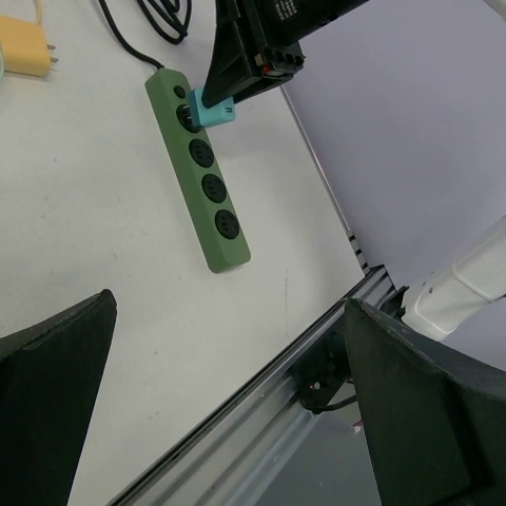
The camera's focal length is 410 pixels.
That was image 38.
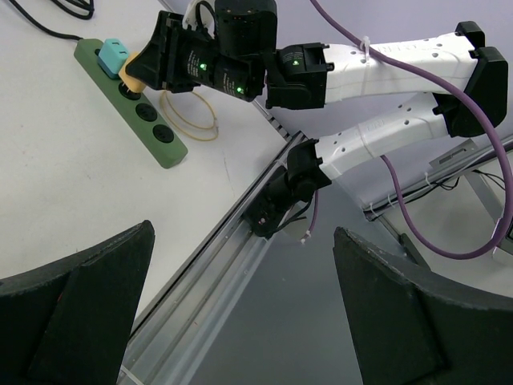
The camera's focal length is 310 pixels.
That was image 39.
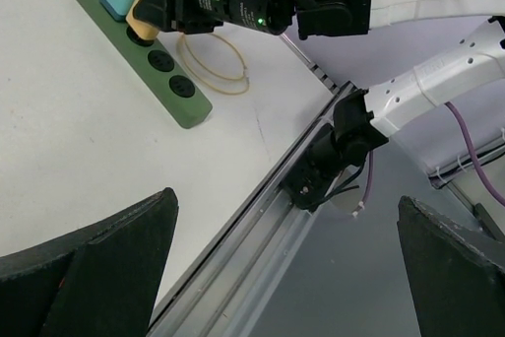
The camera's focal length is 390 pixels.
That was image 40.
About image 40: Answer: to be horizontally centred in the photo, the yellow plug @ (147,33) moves right.
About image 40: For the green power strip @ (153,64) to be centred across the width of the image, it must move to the right.
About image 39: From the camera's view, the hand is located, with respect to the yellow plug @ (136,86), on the right.
